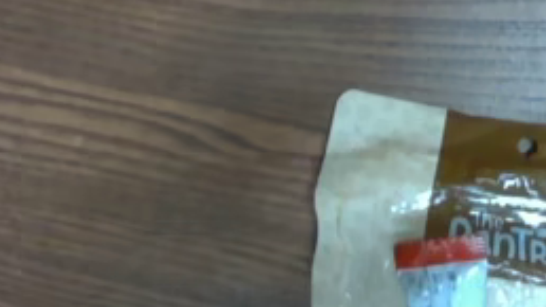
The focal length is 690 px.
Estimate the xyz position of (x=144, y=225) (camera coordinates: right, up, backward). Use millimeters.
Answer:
(-50, -29, -300)

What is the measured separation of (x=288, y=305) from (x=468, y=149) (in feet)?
0.323

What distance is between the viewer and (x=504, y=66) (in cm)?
26.3

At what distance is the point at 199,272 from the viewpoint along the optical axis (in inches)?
11.69

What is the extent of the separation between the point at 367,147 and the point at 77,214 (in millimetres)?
123

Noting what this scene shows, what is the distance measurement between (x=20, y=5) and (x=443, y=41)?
170mm

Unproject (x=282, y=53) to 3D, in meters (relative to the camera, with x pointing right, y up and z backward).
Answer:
(0.005, 0.040, -0.281)

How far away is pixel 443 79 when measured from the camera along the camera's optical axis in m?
0.268

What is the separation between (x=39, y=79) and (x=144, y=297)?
0.321ft

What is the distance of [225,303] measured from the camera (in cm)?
29.6

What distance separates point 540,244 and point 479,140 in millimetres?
47

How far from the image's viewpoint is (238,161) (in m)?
0.289

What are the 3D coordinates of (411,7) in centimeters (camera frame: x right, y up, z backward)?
(5.5, 5.8, -26.8)

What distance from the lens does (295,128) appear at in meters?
0.283

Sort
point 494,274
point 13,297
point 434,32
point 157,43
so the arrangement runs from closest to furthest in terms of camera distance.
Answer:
point 494,274, point 434,32, point 157,43, point 13,297

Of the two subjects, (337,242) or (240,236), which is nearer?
(337,242)

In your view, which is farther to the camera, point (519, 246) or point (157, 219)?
point (157, 219)

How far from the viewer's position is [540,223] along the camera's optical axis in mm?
246

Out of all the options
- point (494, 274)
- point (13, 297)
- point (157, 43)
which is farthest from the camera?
point (13, 297)

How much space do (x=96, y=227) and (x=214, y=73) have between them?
80 mm

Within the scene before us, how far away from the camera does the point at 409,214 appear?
255 mm

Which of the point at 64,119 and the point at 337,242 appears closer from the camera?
the point at 337,242

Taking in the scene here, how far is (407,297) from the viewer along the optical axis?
0.242 metres
